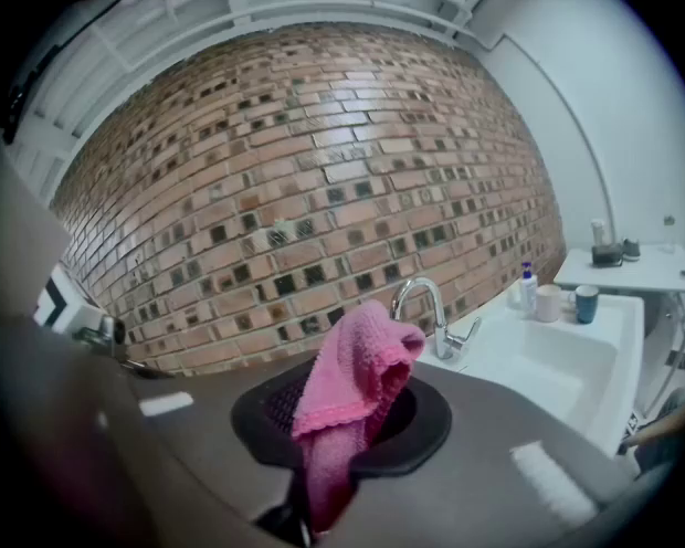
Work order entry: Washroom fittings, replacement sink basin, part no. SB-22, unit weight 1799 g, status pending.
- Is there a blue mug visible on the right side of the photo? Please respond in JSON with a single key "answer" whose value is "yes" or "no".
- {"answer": "yes"}
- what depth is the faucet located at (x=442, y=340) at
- 38.1 cm.
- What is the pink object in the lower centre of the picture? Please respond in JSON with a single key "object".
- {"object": "cloth"}
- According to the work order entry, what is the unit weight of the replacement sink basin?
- 1799 g
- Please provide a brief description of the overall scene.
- The photo shows a wide-angle view of an indoor area with a brick wall behind a dark countertop and a white sink. A pink cloth is in the foreground near a black fixture, with a chrome faucet behind it. Two mugs and a pump bottle stand by the sink on the right, and a white shelf holds a few small items beyond them.
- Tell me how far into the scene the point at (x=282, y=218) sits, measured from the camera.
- 38.7 cm.
